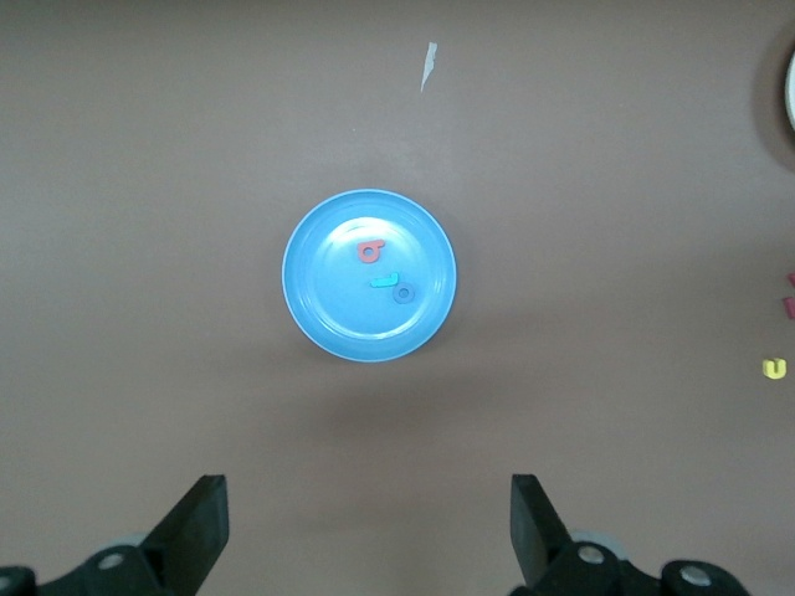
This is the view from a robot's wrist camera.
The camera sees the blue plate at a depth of 564 mm.
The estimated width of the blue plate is 197 mm.
